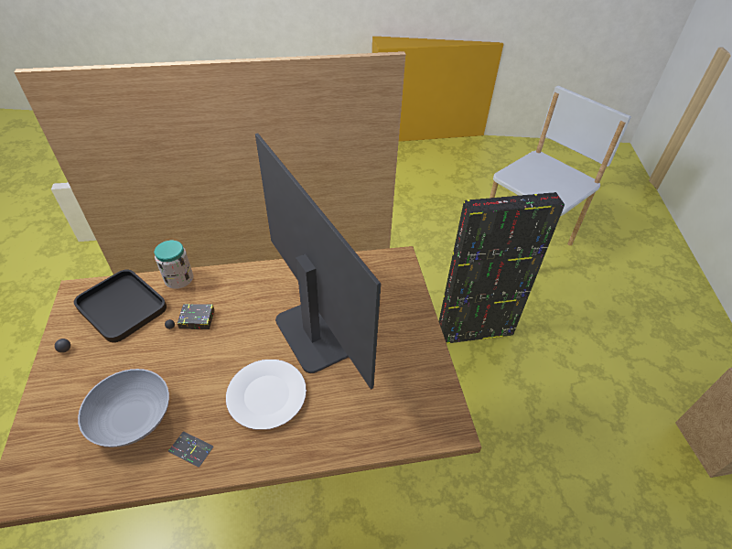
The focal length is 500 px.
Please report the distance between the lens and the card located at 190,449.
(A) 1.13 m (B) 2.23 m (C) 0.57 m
A
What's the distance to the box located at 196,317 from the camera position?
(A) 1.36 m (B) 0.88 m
A
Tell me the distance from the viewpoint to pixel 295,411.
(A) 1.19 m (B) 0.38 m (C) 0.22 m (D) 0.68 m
A
